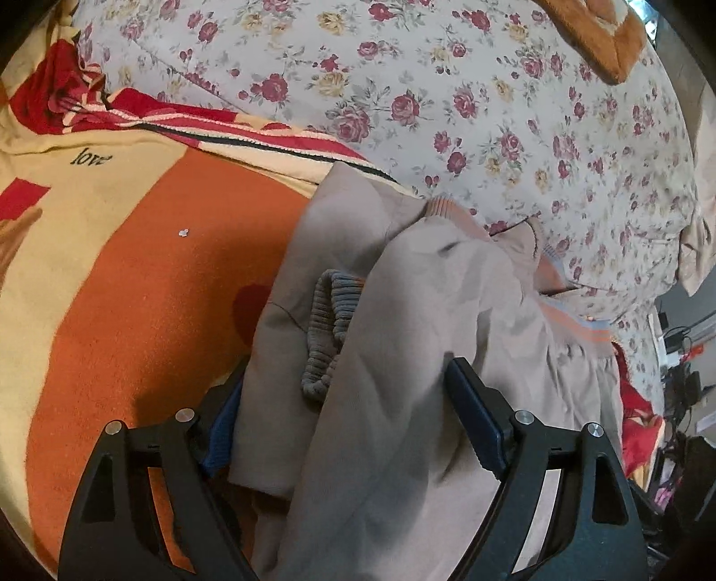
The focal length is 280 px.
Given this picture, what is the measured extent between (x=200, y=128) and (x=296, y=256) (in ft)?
0.47

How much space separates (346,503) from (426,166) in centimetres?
24.3

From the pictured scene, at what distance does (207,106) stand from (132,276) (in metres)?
0.17

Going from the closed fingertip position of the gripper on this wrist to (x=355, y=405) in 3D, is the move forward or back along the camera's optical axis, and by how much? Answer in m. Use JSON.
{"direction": "back", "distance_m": 0.049}

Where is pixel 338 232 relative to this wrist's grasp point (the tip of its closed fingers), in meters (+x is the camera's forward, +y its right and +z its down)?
(0.016, -0.008, -0.068)

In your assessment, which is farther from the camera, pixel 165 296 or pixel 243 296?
pixel 243 296

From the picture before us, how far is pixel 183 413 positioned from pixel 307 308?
68 mm

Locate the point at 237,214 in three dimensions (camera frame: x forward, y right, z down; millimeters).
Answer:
(149, -69, -47)

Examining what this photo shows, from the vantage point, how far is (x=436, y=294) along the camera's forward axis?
0.11 metres

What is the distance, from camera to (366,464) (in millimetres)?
71

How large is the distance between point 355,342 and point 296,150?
6.45 inches

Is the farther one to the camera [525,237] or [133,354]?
[525,237]

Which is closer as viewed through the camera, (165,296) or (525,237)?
(165,296)

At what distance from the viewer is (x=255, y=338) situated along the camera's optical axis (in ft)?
0.34

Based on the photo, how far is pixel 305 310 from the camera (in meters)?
0.12

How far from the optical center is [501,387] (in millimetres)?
108

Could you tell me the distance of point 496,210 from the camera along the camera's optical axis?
247mm

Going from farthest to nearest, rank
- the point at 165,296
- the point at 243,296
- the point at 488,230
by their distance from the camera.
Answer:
the point at 488,230
the point at 243,296
the point at 165,296

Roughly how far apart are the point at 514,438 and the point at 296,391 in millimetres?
75

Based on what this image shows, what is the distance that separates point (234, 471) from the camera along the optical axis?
0.07m

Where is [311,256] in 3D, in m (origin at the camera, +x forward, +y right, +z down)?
(0.135, -0.021, -0.018)

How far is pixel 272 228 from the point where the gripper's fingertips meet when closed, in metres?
0.09

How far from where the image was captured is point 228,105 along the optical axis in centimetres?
17.5

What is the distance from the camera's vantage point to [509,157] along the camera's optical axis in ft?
0.71

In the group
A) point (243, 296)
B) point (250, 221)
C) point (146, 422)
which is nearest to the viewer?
point (146, 422)

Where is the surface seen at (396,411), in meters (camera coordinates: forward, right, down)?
(0.082, 0.013, 0.038)

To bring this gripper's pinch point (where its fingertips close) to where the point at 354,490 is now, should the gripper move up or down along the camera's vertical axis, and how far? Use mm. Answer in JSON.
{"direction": "down", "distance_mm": 23}
